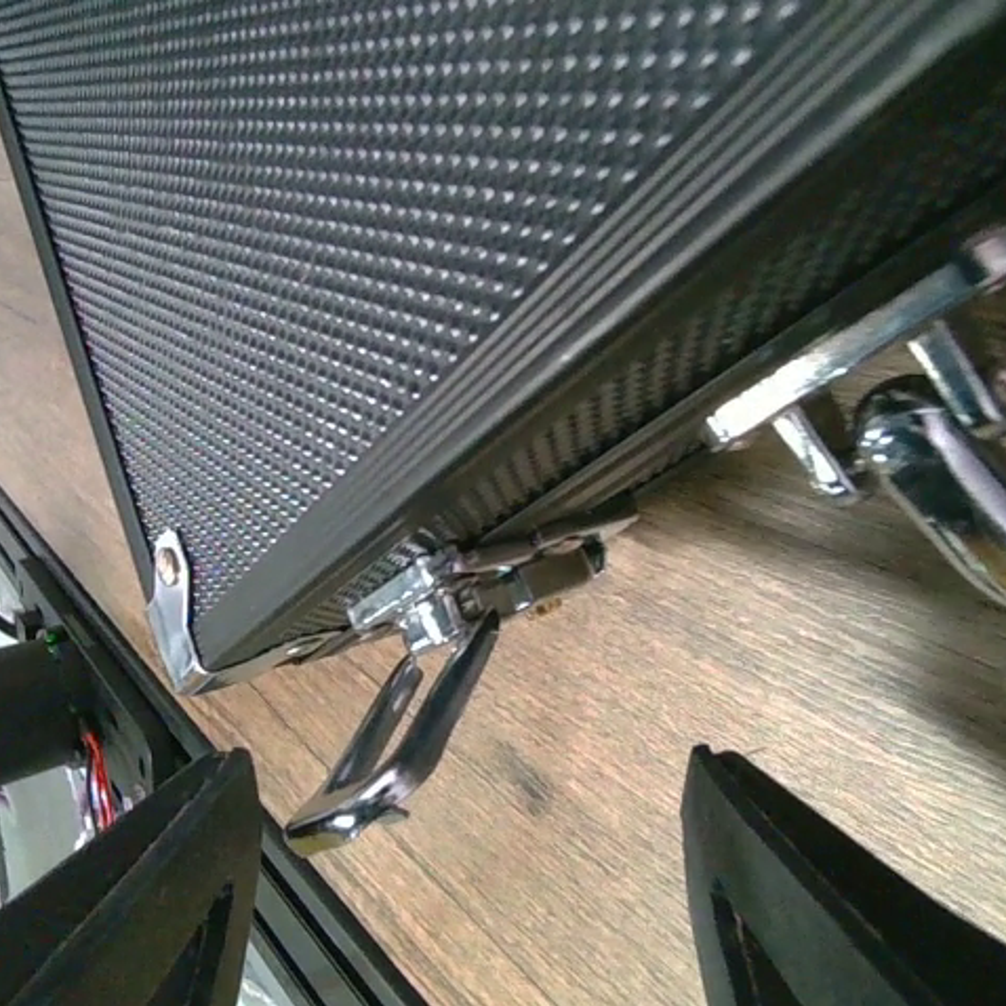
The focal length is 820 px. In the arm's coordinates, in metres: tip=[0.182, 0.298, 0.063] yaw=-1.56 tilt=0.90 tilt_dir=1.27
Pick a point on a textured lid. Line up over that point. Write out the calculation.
Textured lid: at (419, 232)
Spot straight below the gripper: (470, 801)
Gap right in the picture ≈ 0.007 m, after correcting for the viewing angle (in raw pixels, the point is left of the landing spot)
Gap up in the picture ≈ 0.062 m
Picture right, in the arm's axes = (cos(yaw), sin(yaw)) = (cos(-1.56), sin(-1.56)) = (0.011, -1.000)
Picture up, in the arm's axes = (-sin(yaw), cos(yaw)) = (1.000, 0.011)
Move = gap right · picture right + gap up · picture up = 0.007 · (0.011, -1.000) + 0.062 · (1.000, 0.011) = (0.062, -0.006) m
New position = tip + move = (0.182, 0.298) + (0.062, -0.006) = (0.244, 0.292) m
Length of the move = √(0.062² + (-0.006)²) = 0.062 m
Lined up to begin with (within 0.02 m)? 0.062 ≥ 0.02, so no
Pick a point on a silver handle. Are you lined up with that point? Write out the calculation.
Silver handle: at (977, 497)
Spot straight below the gripper: (470, 801)
Gap right in the picture ≈ 0.038 m
Gap up in the picture ≈ 0.039 m
Picture right, in the arm's axes = (cos(yaw), sin(yaw)) = (cos(-1.56), sin(-1.56)) = (0.011, -1.000)
Picture up, in the arm's axes = (-sin(yaw), cos(yaw)) = (1.000, 0.011)
Move = gap right · picture right + gap up · picture up = 0.038 · (0.011, -1.000) + 0.039 · (1.000, 0.011) = (0.039, -0.038) m
New position = tip + move = (0.182, 0.298) + (0.039, -0.038) = (0.221, 0.260) m
Length of the move = √(0.039² + (-0.038)²) = 0.054 m
Lined up (within 0.02 m)? 0.054 ≥ 0.02, so no
